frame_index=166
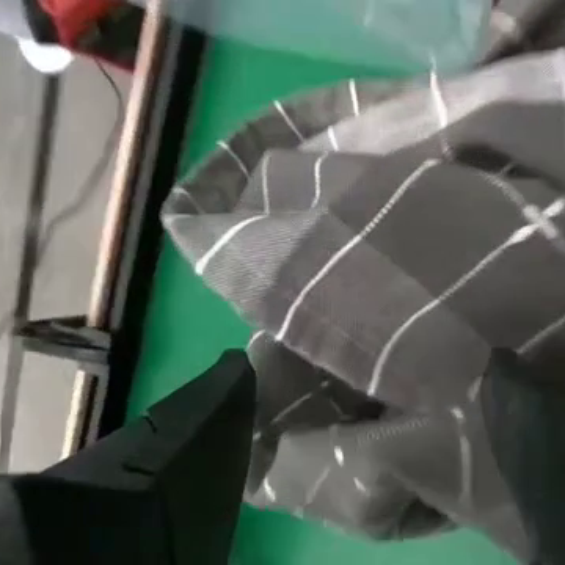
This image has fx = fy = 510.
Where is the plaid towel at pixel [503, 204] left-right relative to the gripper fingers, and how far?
Right: 3.8 cm.

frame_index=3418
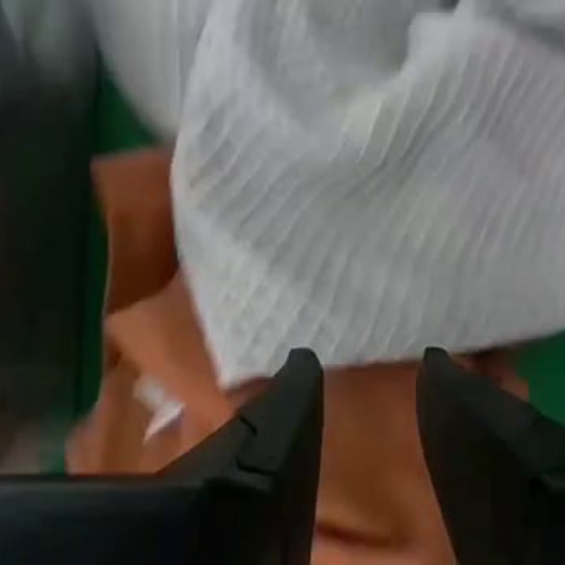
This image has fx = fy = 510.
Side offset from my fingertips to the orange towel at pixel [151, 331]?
Left: 6.7 cm.

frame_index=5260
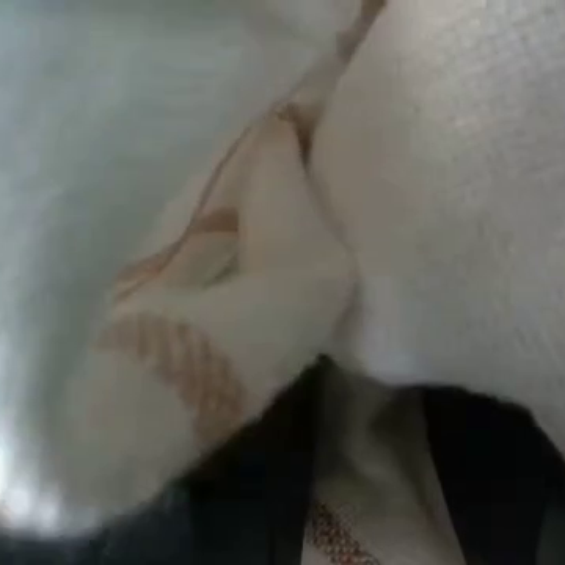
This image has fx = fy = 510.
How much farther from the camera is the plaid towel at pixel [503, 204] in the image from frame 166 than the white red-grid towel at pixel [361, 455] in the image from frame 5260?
3.9 cm.

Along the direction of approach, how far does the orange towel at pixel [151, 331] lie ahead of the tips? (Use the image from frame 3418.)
6.0 cm.

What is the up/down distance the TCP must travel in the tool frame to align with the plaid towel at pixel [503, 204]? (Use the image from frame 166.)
Up: 3.0 cm.

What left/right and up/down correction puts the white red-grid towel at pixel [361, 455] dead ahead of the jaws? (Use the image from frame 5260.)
Left: 0.2 cm, then down: 0.6 cm.

